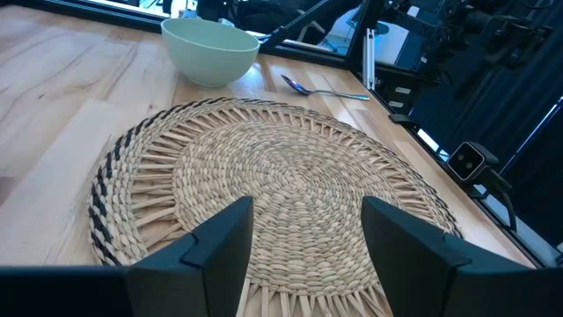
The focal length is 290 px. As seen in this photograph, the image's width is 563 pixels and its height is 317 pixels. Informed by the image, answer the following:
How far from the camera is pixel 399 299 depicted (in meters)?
0.079

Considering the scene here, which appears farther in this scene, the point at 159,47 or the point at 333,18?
the point at 333,18

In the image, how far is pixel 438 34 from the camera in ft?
2.541

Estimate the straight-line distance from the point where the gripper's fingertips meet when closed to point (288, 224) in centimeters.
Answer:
16.4

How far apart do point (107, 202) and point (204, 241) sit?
0.203m

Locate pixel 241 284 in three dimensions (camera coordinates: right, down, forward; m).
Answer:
(-0.013, 0.039, 0.089)

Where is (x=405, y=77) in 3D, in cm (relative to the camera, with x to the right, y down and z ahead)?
(36.0, -24.5, 83.6)

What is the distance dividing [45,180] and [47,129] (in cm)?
8.7

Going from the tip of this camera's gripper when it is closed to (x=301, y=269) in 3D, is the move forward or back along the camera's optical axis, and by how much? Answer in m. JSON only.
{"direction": "forward", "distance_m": 0.125}

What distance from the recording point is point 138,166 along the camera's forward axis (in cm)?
27.2

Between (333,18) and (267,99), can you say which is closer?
(267,99)

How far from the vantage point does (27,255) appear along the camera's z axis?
7.73 inches

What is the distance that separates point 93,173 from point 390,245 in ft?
0.932

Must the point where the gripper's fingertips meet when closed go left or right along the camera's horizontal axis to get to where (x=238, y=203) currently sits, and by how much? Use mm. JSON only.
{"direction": "left", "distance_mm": 26}

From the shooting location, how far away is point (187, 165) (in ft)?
0.975

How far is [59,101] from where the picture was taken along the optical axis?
0.348m

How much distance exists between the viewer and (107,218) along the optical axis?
220 millimetres

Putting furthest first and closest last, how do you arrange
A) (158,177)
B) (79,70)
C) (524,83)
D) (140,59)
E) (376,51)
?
(524,83) → (376,51) → (140,59) → (79,70) → (158,177)

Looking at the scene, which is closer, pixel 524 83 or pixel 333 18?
pixel 333 18

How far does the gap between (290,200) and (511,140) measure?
6.573 feet

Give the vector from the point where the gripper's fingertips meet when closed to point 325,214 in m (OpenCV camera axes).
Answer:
(0.032, 0.035, 0.181)

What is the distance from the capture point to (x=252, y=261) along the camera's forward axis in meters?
0.229

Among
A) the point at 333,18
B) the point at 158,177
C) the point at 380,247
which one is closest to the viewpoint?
the point at 380,247

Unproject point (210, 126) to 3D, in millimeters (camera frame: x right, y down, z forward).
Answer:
(-96, -46, 374)

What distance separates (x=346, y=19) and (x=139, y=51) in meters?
0.520

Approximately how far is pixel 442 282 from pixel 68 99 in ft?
1.437

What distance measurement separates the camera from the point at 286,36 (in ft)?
2.321
